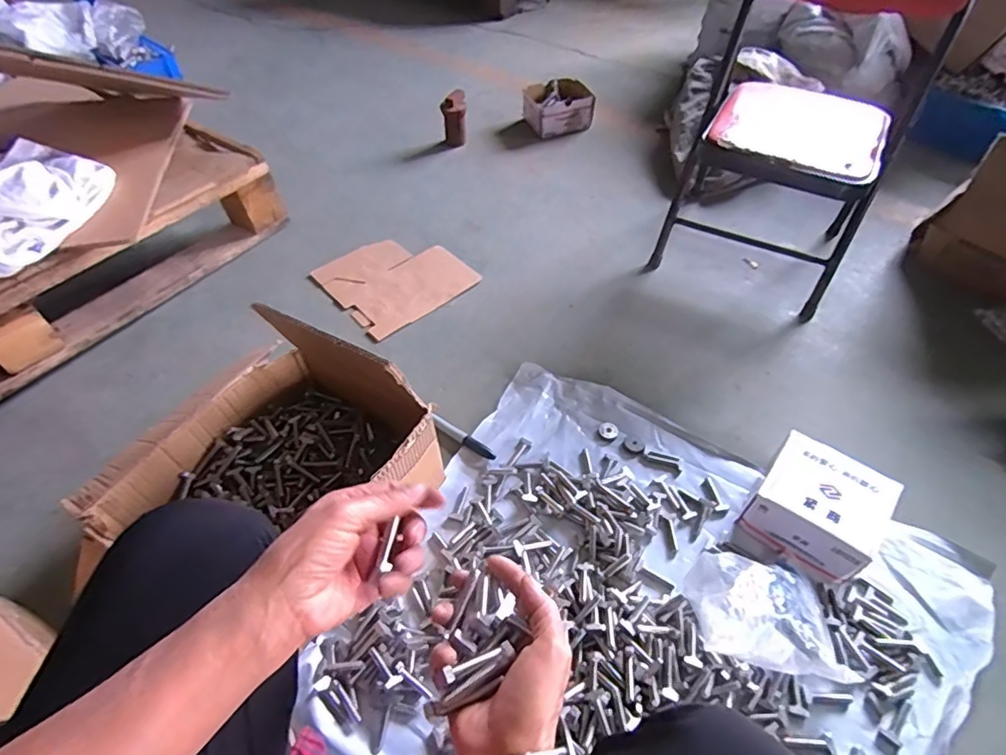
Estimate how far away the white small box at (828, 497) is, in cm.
73.0
